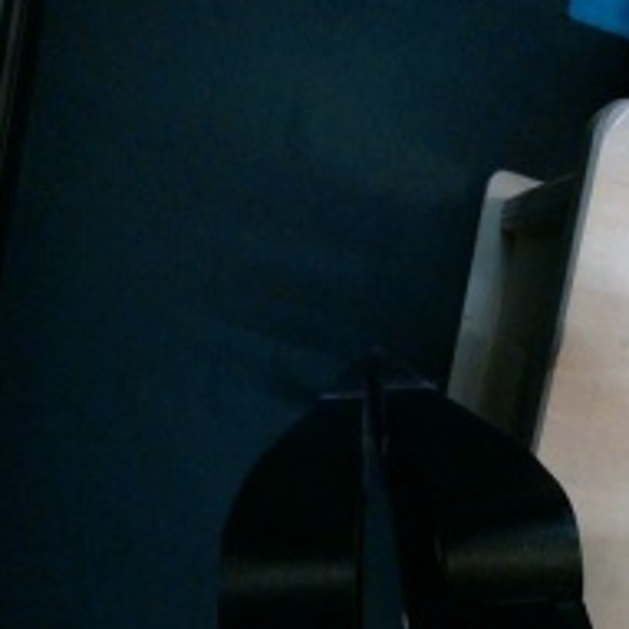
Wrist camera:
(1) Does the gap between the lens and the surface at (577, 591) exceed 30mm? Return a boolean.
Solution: True
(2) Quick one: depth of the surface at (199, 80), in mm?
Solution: 204
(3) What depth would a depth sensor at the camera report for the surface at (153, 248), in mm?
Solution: 210
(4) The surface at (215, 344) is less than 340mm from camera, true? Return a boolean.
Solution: True
